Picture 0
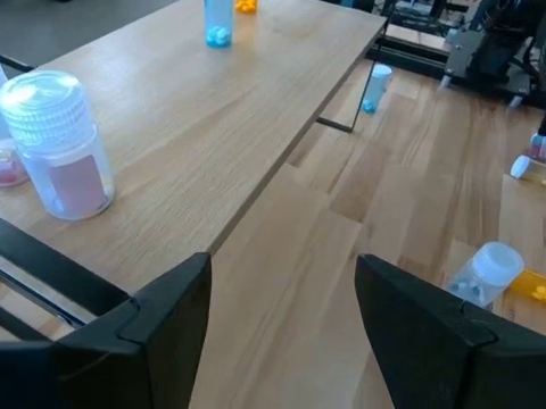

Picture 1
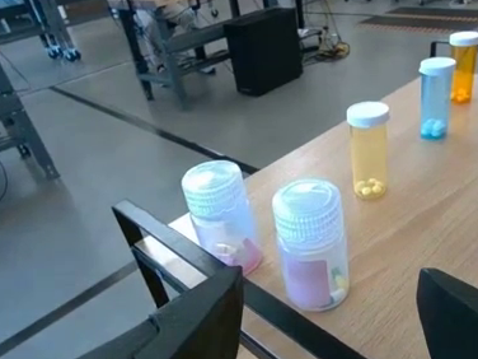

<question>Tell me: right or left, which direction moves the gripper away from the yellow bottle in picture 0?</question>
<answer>left</answer>
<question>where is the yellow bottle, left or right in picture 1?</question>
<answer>right</answer>
